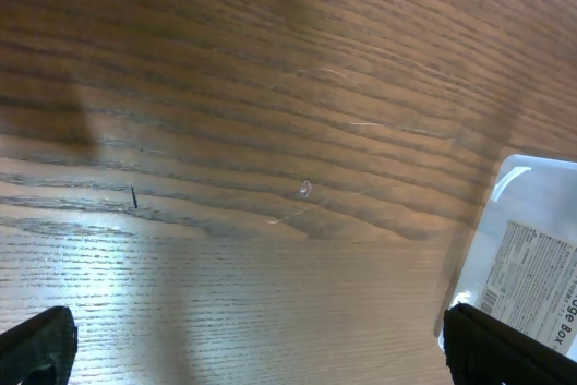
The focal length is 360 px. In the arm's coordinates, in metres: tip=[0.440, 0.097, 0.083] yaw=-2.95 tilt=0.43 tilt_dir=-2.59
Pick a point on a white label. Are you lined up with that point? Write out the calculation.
White label: pixel (548, 274)
Spot straight below the gripper: (199, 211)
Error right in the picture: about 0.186 m
Error up in the picture: about -0.041 m
Picture right, in the arm's axes = (cos(yaw), sin(yaw)) = (cos(-2.95), sin(-2.95)) = (-0.982, -0.190)
Picture up, in the arm's axes = (-sin(yaw), cos(yaw)) = (0.190, -0.982)
Move = error right * picture right + error up * picture up = 0.186 * (-0.982, -0.190) + (-0.041) * (0.190, -0.982) = (-0.190, 0.005) m
Goal = tip + move = (0.440, 0.097) + (-0.190, 0.005) = (0.250, 0.102) m
Distance to move = sqrt((-0.190)^2 + 0.005^2) = 0.190 m
Lined up (within 0.02 m)? 0.190 >= 0.02, so no
